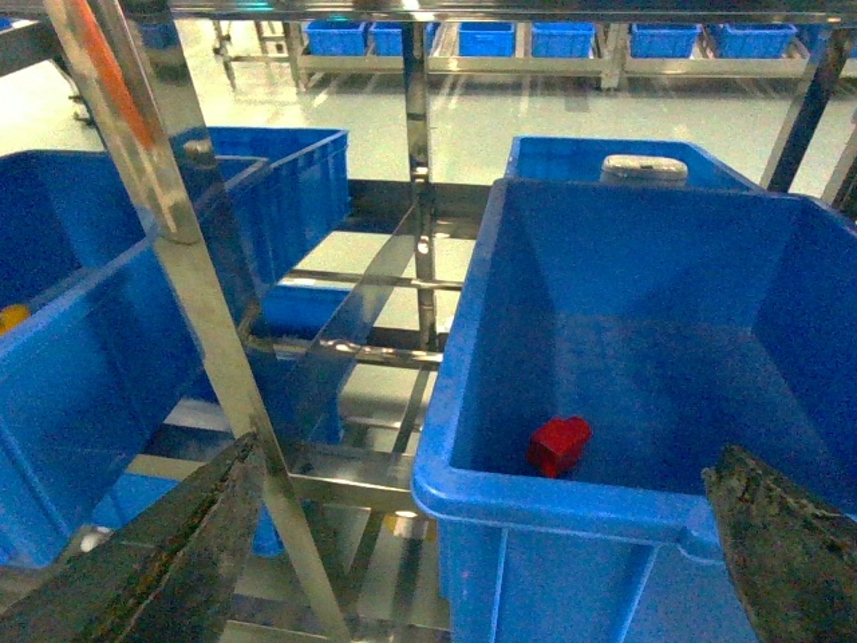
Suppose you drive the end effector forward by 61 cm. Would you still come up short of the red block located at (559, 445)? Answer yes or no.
no

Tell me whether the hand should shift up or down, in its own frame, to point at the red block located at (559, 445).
down

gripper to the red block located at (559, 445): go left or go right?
right

